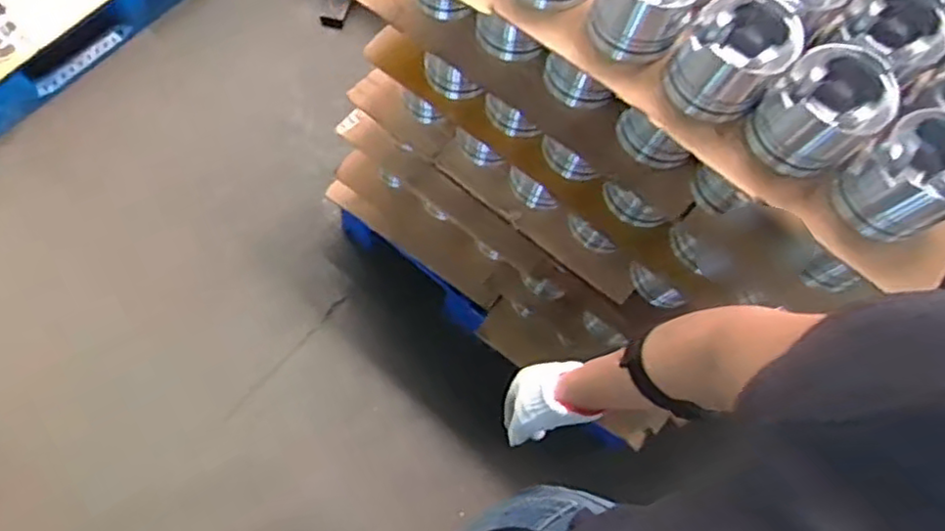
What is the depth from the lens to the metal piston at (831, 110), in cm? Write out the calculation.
Edges: (767, 166), (880, 56)
Actual size across the line of sight ≈ 17.5 cm
Size in the image = √((880 − 767)² + (166 − 56)²) = 158 px
Focal length ≈ 660 px
Distance from the camera = focal length × actual size / size in the image = 660 × 17.5 / 158 = 73.1 cm
